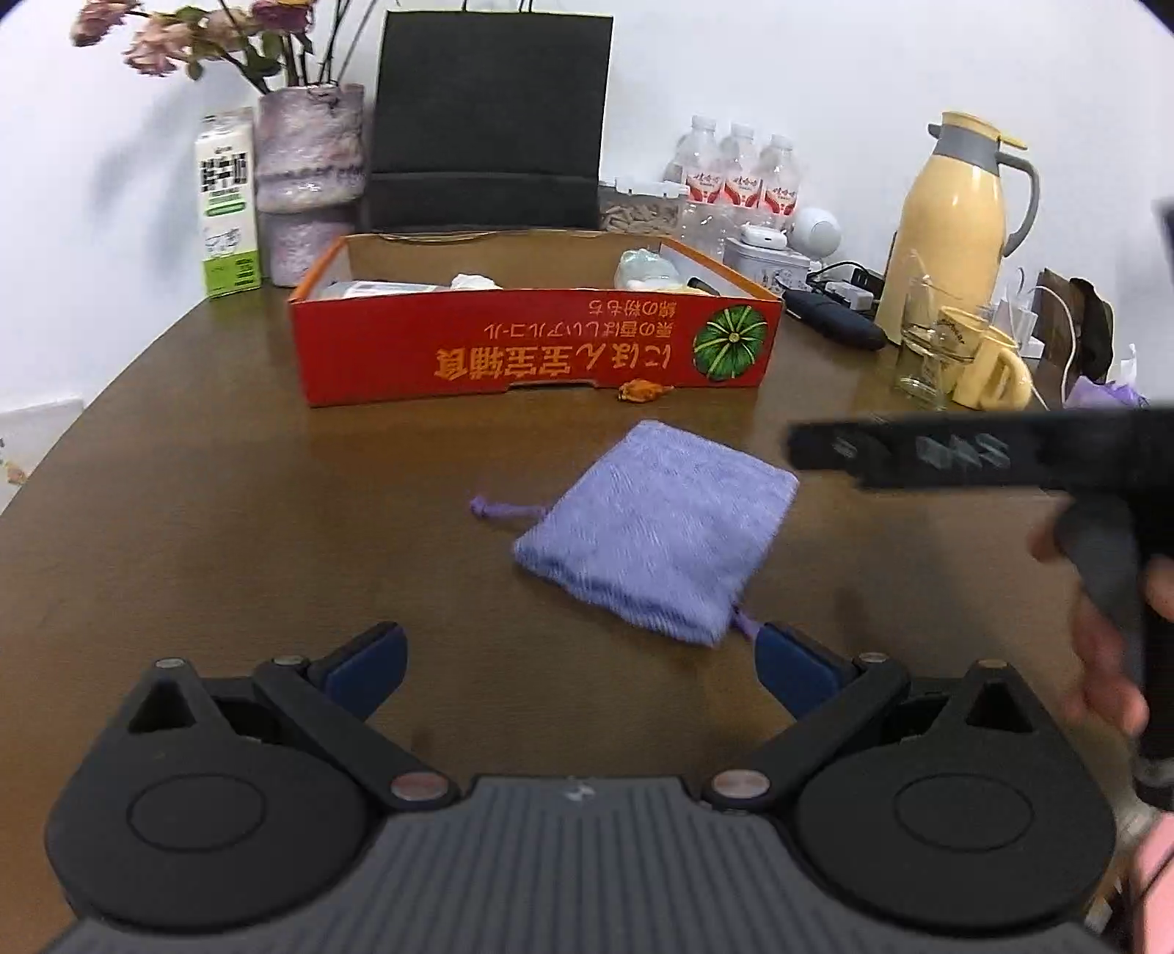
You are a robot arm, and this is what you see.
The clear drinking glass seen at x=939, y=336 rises 9.0 cm from the table.
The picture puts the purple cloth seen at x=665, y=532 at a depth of 23.7 cm.
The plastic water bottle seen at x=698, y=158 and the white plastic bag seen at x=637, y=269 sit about 29.8 cm from each other.
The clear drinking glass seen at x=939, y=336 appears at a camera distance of 42.0 cm.
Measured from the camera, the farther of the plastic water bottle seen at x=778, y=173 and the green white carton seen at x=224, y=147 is the plastic water bottle.
